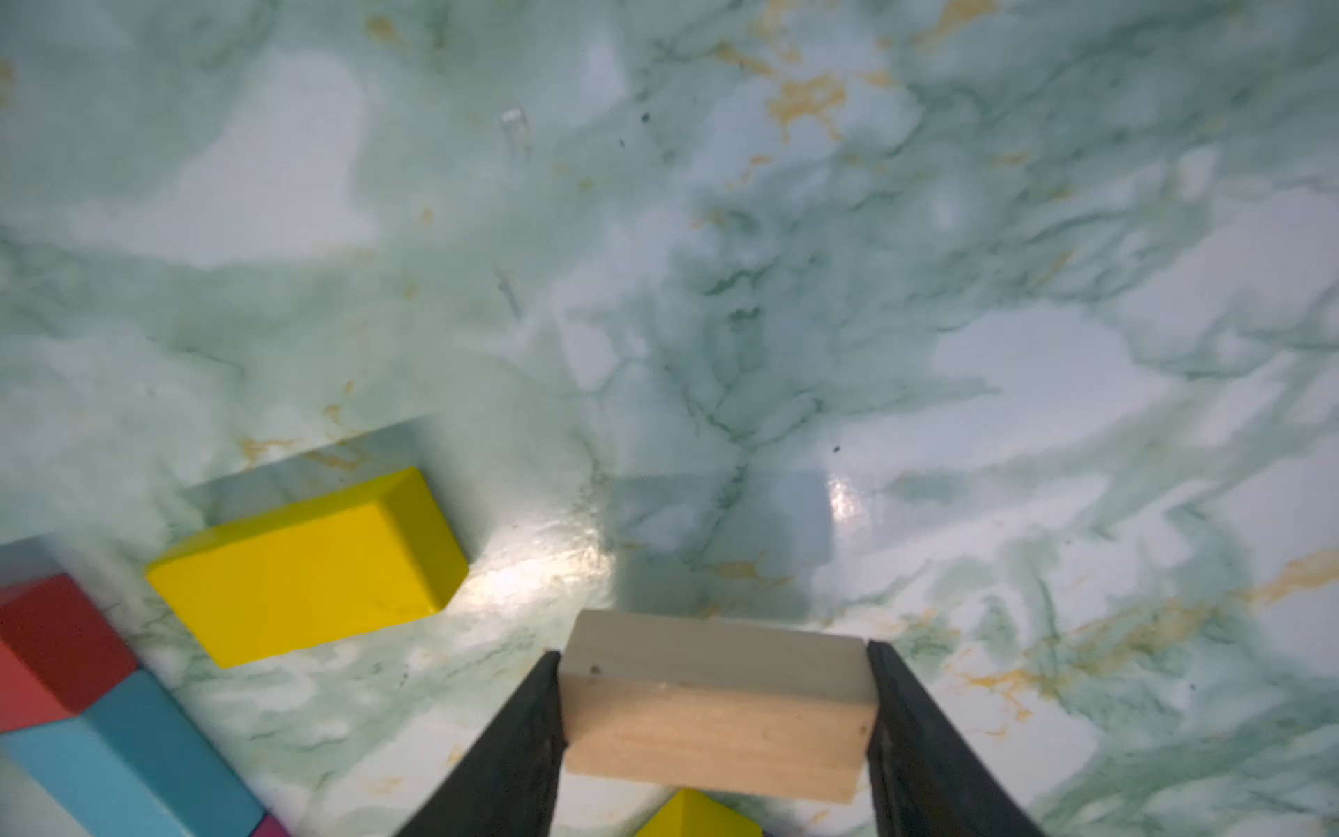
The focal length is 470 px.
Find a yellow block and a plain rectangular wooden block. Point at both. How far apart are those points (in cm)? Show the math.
Yellow block: at (309, 573), depth ≈ 9.8 cm
Plain rectangular wooden block: at (694, 704), depth ≈ 7.8 cm
Offset across the image ≈ 8.3 cm
Depth offset = 9.8 - 7.8 = 2.0 cm
Total distance = √(offset across the image² + depth offset²) = √(8.3² + 2.0²) = 8.5 cm
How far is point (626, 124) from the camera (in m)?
0.086
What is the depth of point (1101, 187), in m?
0.089
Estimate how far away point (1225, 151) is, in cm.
8.7
